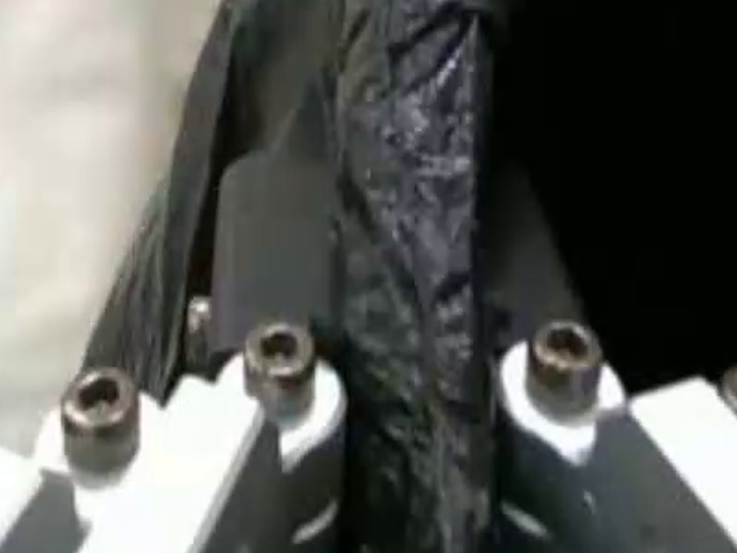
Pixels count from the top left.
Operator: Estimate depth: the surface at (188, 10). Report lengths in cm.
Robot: Approximately 32.8 cm.
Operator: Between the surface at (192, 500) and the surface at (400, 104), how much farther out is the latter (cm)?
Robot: Approximately 2.2 cm.
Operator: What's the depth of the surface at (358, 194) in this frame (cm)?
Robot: Approximately 9.8 cm.
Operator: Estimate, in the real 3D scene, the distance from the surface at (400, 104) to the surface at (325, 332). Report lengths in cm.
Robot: Approximately 2.0 cm.
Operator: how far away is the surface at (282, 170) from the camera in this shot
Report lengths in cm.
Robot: Approximately 11.2 cm.
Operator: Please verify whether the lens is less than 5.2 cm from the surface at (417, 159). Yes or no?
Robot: No.
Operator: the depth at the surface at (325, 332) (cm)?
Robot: Approximately 9.9 cm.
